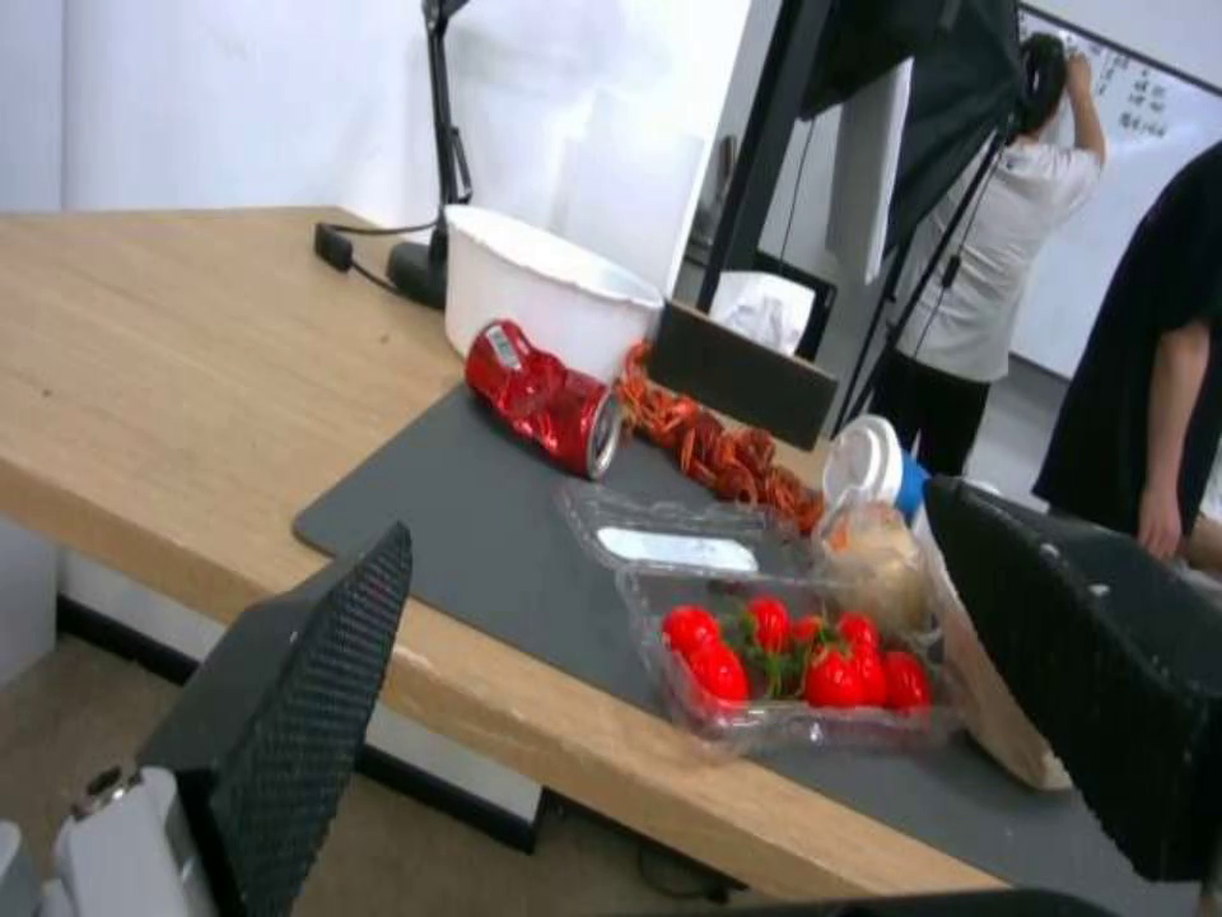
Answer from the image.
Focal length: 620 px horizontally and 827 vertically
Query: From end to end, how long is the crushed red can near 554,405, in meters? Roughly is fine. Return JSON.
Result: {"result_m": 0.13}
